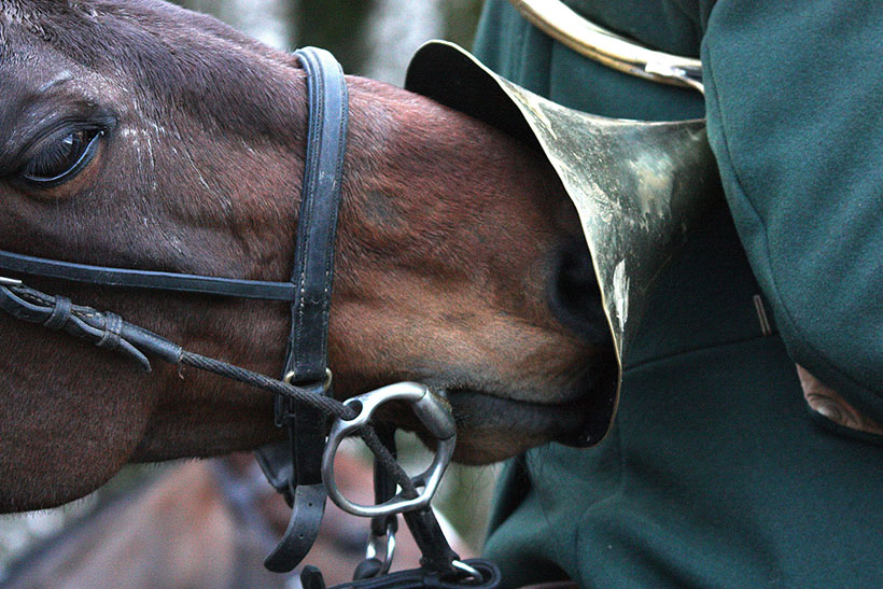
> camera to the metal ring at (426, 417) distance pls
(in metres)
It's about 0.834 metres away.
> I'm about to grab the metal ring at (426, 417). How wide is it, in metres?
My estimate is 0.086 metres.
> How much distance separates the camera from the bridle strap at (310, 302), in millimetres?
Depth: 815 millimetres.
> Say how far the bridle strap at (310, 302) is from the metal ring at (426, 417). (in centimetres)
About 9.6 centimetres apart.
